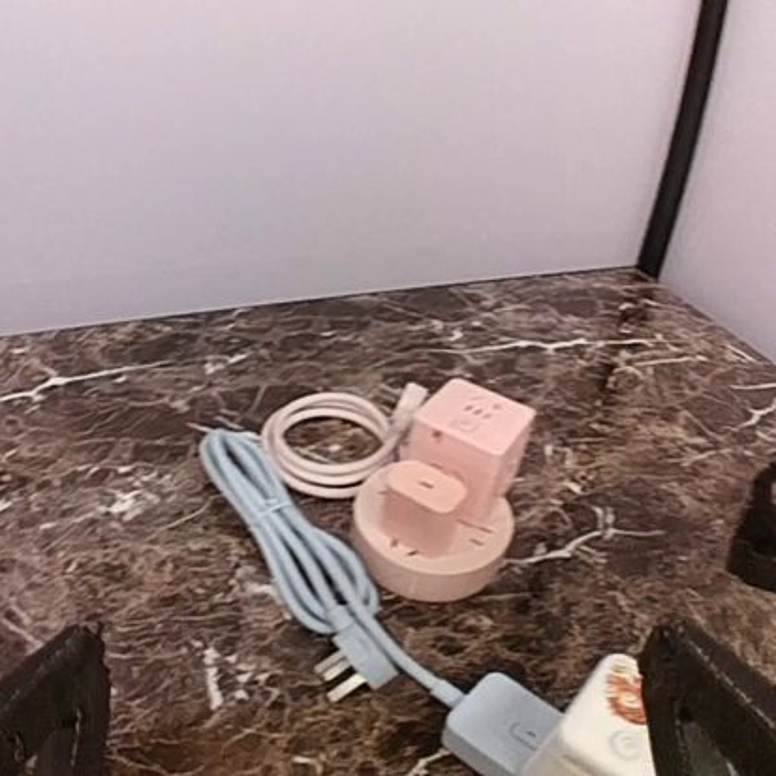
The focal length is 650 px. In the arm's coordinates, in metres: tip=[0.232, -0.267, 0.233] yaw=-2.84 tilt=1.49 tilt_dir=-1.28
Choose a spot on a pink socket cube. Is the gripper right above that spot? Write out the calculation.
Pink socket cube: at (470, 433)
Going straight down, the gripper lands: below the image
Error right in the image ≈ 0.071 m
Error up in the image ≈ 0.239 m
Image right, in the arm's axes = (cos(yaw), sin(yaw)) = (cos(-2.84), sin(-2.84)) = (-0.955, -0.297)
Image up, in the arm's axes = (-sin(yaw), cos(yaw)) = (0.297, -0.955)
Move = error right · image right + error up · image up = 0.071 · (-0.955, -0.297) + 0.239 · (0.297, -0.955) = (0.003, -0.249) m
Target = tip + move = (0.232, -0.267) + (0.003, -0.249) = (0.235, -0.516) m
Distance to move = √(0.003² + (-0.249)²) = 0.249 m
Lined up (within 0.02 m)? 0.249 ≥ 0.02, so no
